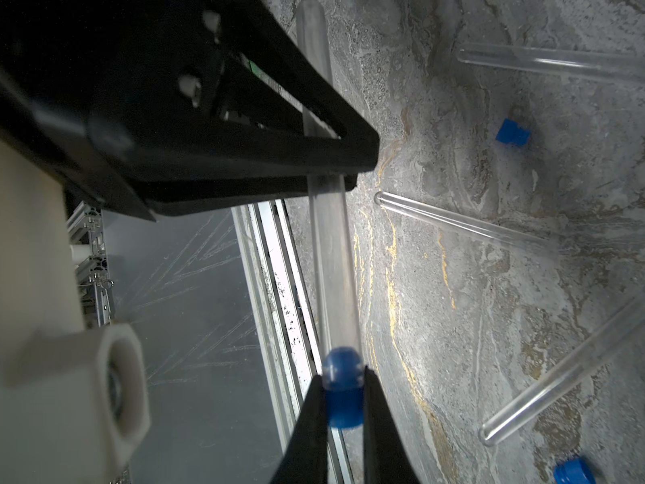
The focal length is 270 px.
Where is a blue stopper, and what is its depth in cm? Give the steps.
Location: (343, 393)
Endpoints: (325, 388), (363, 388)
Apparent size = 363 - 325 = 38 px
Physical size ≈ 1.2 cm
Distance from the camera = focal length × physical size / apparent size = 270 × 1.2 / 38 = 8.5 cm
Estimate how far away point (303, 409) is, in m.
0.076
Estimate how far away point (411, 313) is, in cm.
24.8
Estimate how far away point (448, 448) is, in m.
0.230
